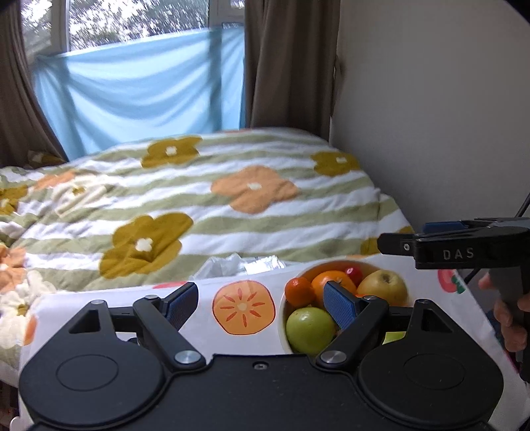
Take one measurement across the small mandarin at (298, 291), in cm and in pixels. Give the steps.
Actual span ≈ 3.4 cm
Endpoints: (285, 296), (312, 287)
Span in pixels = √((312 − 285)² + (296 − 287)²) = 28 px
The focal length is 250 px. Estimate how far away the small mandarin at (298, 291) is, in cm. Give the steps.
Distance from the camera = focal length × actual span ÷ span in pixels = 250 × 3.4 ÷ 28 = 30.4 cm
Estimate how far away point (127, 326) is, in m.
0.087
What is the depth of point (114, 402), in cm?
3.8
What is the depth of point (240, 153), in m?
1.012
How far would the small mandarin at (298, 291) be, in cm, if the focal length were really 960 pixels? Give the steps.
Distance from the camera = focal length × actual span ÷ span in pixels = 960 × 3.4 ÷ 28 = 116.6 cm
